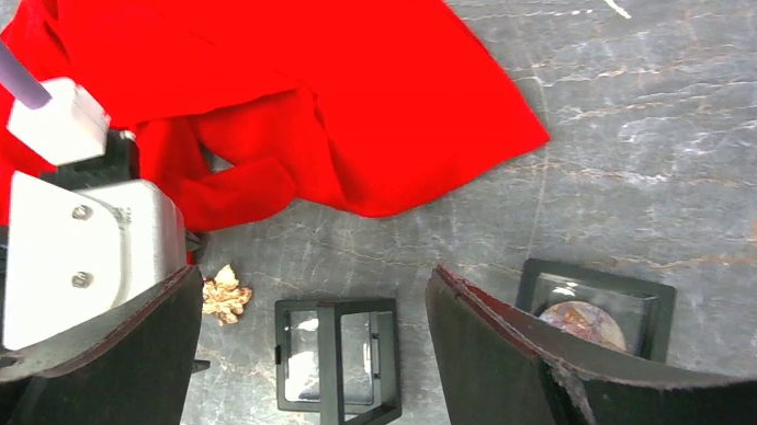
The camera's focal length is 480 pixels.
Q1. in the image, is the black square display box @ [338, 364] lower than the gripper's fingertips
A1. yes

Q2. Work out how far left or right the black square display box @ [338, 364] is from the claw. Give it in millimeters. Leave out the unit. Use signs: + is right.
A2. 11

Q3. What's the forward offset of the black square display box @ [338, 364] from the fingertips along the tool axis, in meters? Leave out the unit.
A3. 0.009

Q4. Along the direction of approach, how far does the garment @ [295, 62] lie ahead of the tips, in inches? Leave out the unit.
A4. 8.3

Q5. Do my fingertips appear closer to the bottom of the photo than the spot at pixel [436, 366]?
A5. no

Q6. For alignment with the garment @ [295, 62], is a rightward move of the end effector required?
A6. no

